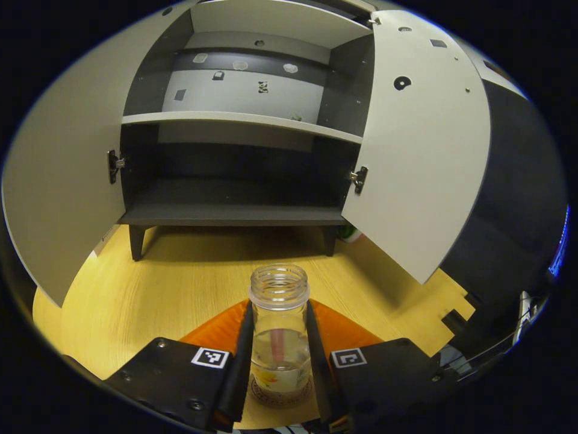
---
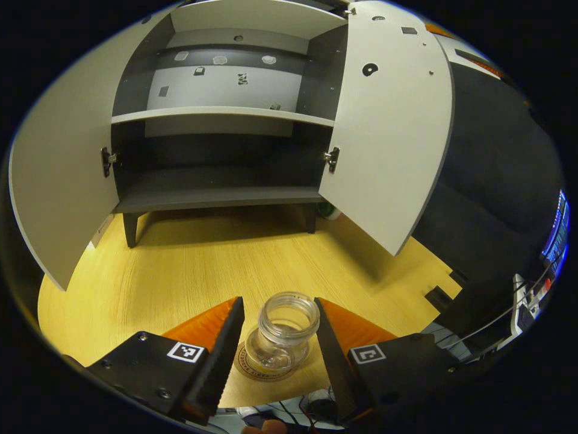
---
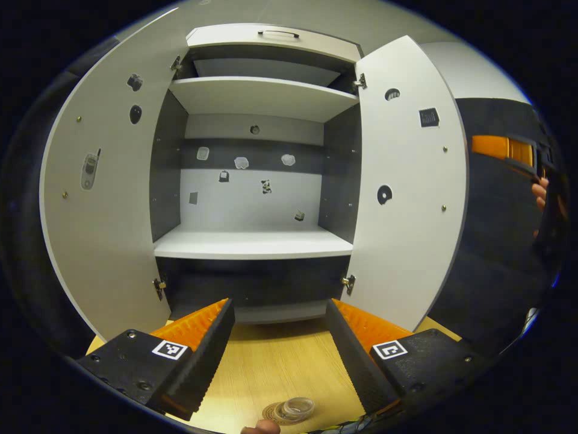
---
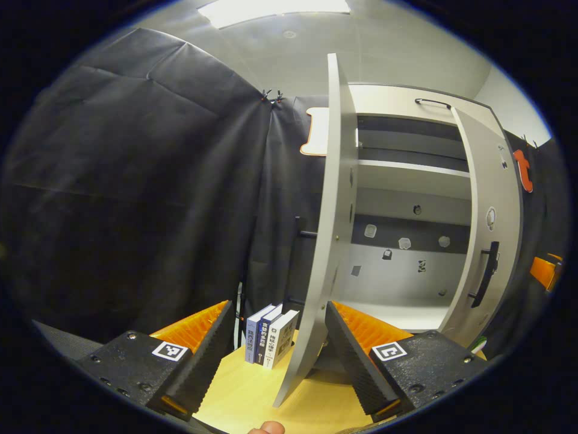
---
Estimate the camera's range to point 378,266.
60.8 centimetres
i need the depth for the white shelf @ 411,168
39.5 centimetres
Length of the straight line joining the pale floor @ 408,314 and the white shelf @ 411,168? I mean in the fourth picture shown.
45.6 centimetres
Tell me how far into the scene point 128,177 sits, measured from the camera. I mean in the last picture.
33.1 centimetres
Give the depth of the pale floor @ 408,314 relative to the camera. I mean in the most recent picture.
41.4 centimetres
